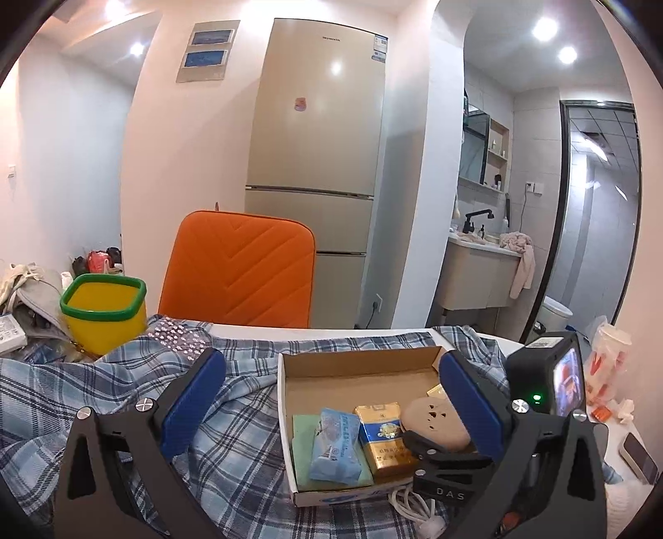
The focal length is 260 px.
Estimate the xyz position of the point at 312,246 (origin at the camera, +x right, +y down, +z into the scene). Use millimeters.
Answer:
(-33, -56, 467)

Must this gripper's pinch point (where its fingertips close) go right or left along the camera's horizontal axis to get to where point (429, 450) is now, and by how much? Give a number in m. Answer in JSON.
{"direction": "right", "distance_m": 0.078}

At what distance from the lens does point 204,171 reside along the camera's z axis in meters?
1.260

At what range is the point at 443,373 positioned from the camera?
0.336ft

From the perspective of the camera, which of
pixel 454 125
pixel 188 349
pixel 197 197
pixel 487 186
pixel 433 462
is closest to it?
pixel 433 462

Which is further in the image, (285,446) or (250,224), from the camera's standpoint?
(250,224)

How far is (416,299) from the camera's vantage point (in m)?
1.336

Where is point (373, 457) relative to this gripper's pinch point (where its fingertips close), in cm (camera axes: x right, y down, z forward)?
(4.1, 13.4, 6.0)

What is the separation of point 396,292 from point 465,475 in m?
1.245

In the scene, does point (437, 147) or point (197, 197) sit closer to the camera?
point (437, 147)

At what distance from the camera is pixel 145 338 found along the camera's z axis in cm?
27.2

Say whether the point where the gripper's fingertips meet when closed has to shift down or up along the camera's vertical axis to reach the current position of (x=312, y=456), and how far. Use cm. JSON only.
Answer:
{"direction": "down", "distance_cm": 12.5}

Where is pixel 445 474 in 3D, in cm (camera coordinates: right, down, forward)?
(7.8, 13.3, 12.0)

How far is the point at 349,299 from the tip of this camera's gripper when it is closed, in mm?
1030

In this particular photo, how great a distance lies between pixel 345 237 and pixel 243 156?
2.613 ft

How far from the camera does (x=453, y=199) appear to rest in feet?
3.882

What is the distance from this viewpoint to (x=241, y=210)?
1374mm

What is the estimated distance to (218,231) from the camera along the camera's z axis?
1.621ft

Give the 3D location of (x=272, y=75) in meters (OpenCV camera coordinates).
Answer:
(-0.227, -0.795, 0.757)

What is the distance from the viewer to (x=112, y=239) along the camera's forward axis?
88.08 inches

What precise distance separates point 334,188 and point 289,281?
2.083 ft

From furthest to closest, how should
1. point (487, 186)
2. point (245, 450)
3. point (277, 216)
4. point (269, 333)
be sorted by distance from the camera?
1. point (487, 186)
2. point (277, 216)
3. point (269, 333)
4. point (245, 450)

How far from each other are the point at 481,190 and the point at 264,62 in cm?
175.7

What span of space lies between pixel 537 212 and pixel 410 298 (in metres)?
1.366

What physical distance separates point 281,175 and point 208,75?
0.994 meters

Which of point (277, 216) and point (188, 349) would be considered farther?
point (277, 216)

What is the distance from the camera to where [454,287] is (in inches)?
54.20
